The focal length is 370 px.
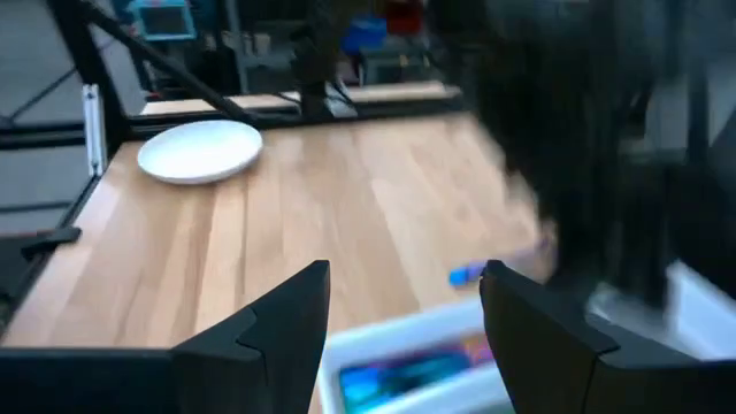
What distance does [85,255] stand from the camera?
1.493ft

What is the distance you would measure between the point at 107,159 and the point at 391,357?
0.590m

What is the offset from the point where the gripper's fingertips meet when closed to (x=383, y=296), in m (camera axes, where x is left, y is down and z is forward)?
(-0.004, 0.078, 0.306)

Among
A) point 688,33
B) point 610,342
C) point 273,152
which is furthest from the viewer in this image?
point 273,152

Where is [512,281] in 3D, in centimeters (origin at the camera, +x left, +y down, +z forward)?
(-3.4, 1.7, 8.9)

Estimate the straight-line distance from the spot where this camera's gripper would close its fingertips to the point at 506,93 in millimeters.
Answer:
130

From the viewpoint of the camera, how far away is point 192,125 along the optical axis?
0.683m

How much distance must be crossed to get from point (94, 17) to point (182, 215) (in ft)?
1.123

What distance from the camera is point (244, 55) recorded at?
2.692 m

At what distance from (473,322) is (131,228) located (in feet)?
1.477

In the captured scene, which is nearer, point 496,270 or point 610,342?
point 610,342

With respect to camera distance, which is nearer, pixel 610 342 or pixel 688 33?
pixel 610 342

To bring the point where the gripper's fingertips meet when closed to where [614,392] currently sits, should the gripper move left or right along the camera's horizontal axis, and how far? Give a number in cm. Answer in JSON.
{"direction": "right", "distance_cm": 2.6}

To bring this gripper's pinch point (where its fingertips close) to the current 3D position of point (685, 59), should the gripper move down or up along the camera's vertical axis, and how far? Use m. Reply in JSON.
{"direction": "up", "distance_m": 0.080}

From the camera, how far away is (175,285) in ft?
1.384

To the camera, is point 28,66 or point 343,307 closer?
point 343,307

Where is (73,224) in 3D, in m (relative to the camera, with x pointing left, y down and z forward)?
(0.405, 0.021, 0.501)

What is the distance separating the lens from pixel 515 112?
0.195 m

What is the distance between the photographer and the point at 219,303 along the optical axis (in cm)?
40.4

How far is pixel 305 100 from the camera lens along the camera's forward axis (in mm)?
725

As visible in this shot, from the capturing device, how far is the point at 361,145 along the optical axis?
688mm

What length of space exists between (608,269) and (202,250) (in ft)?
1.418

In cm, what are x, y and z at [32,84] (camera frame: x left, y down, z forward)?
(271.3, -100.3, 295.9)

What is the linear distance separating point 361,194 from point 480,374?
31.9 centimetres

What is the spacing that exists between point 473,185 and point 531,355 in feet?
1.744

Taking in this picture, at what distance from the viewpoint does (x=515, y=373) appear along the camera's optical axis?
0.083 meters

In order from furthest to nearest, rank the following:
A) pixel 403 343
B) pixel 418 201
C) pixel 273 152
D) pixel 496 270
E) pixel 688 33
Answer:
pixel 273 152, pixel 418 201, pixel 403 343, pixel 688 33, pixel 496 270
